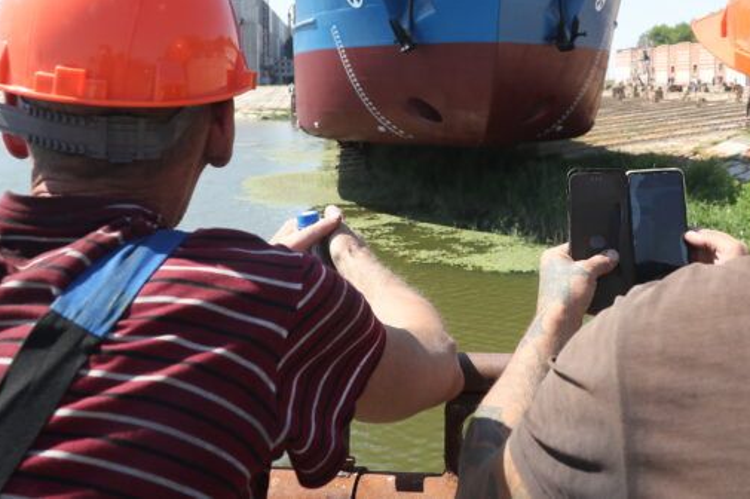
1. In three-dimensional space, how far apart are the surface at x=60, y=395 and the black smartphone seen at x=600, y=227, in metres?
0.517 metres.
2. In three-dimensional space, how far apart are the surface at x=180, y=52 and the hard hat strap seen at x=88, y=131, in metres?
0.112 metres.
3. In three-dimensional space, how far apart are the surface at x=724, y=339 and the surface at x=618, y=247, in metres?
0.243 metres.
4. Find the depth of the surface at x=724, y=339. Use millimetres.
952 millimetres.
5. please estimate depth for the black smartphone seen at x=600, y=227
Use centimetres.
118.0 centimetres.
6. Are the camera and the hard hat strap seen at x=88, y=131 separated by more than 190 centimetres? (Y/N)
N.
